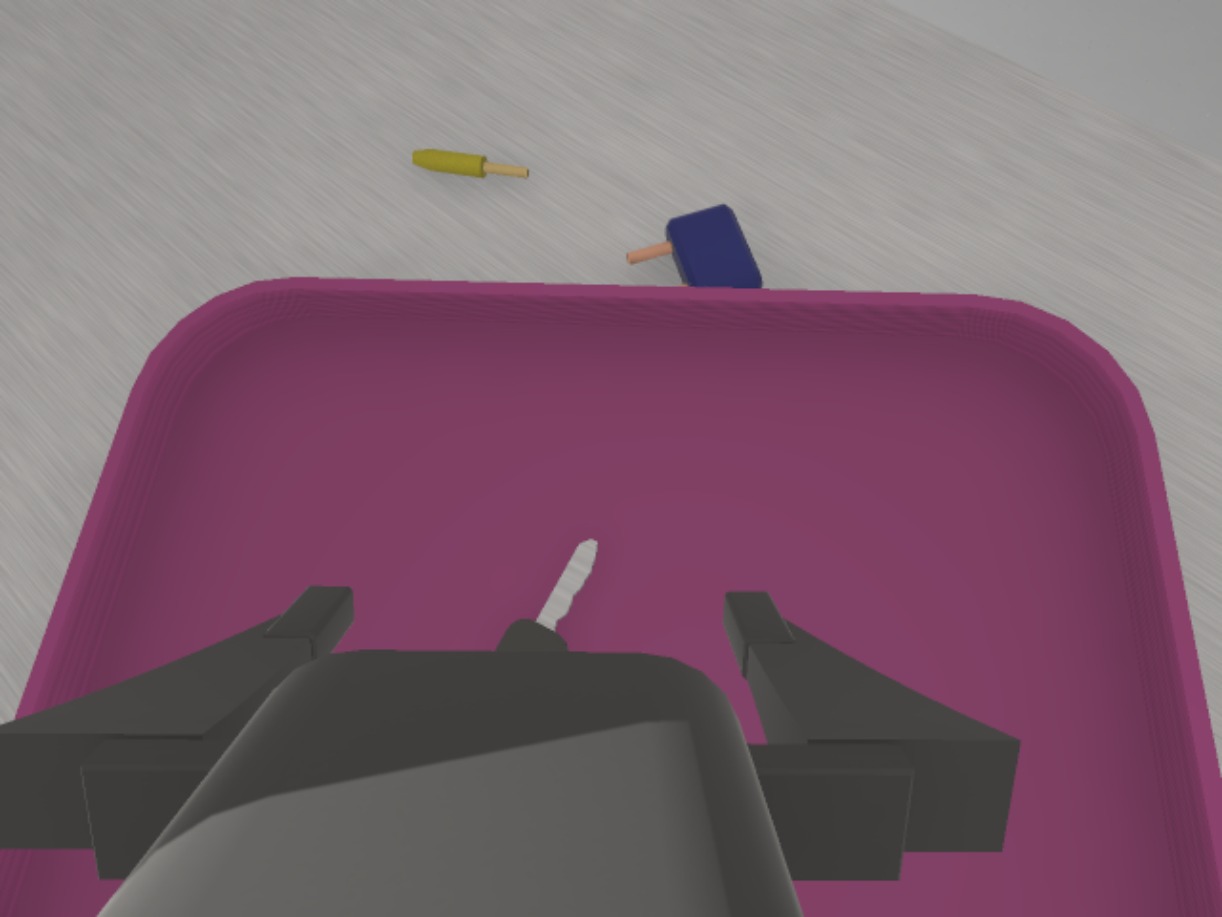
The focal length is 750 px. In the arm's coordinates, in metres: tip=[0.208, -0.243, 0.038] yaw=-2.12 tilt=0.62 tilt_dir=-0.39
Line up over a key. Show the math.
Key: pixel (552, 608)
Where the gripper would land if it went straight down: (581, 651)
Offset right in the image ~ -0.009 m
Offset up in the image ~ 0.012 m
Image right, in the arm's axes = (cos(yaw), sin(yaw)) = (cos(-2.12), sin(-2.12)) = (-0.522, -0.853)
Image up, in the arm's axes = (-sin(yaw), cos(yaw)) = (0.853, -0.522)
Move = offset right * image right + offset up * image up = -0.009 * (-0.522, -0.853) + 0.012 * (0.853, -0.522) = (0.015, 0.001) m
New position = tip + move = (0.208, -0.243) + (0.015, 0.001) = (0.223, -0.242) m
Distance to move = sqrt(0.015**2 + 0.001**2) = 0.015 m
Lined up to begin with (within 0.02 m)? 0.015 < 0.02, so yes
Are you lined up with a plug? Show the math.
Plug: pixel (707, 251)
Where the gripper would land if it went straight down: (581, 651)
Offset right in the image ~ 0.041 m
Offset up in the image ~ 0.132 m
Image right, in the arm's axes = (cos(yaw), sin(yaw)) = (cos(-2.12), sin(-2.12)) = (-0.522, -0.853)
Image up, in the arm's axes = (-sin(yaw), cos(yaw)) = (0.853, -0.522)
Move = offset right * image right + offset up * image up = 0.041 * (-0.522, -0.853) + 0.132 * (0.853, -0.522) = (0.091, -0.104) m
New position = tip + move = (0.208, -0.243) + (0.091, -0.104) = (0.299, -0.347) m
Distance to move = sqrt(0.091**2 + (-0.104)**2) = 0.138 m
Lined up (within 0.02 m)? 0.138 >= 0.02, so no
